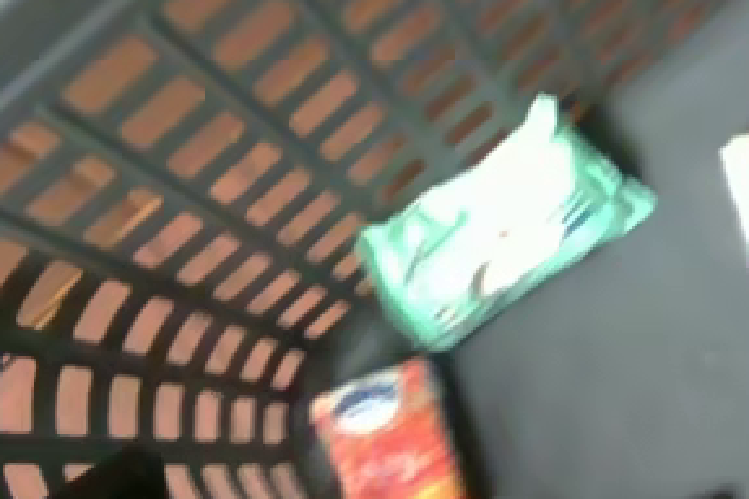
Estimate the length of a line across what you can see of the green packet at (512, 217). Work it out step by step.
Actual span ~ 11.2 cm
Opposite edges: (387, 314), (597, 152)
Span in the image = sqrt((597 - 387)**2 + (314 - 152)**2) = 265 px
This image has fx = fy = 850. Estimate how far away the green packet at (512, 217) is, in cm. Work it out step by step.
Depth = focal length * actual span / span in the image = 850 * 11.2 / 265 = 35.9 cm
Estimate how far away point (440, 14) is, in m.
0.286
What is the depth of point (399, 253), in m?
0.349
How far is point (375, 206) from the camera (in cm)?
34.6
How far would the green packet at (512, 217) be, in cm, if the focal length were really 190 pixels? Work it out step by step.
Depth = focal length * actual span / span in the image = 190 * 11.2 / 265 = 8.0 cm
